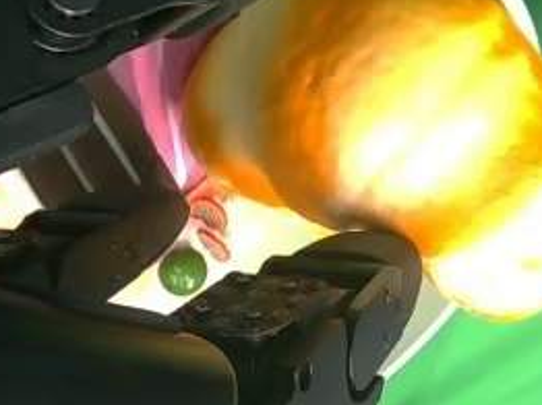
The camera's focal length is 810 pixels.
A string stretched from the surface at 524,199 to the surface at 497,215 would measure 0.6cm.
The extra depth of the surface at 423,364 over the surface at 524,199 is 28.8cm.
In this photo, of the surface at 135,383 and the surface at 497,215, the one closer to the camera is the surface at 135,383.
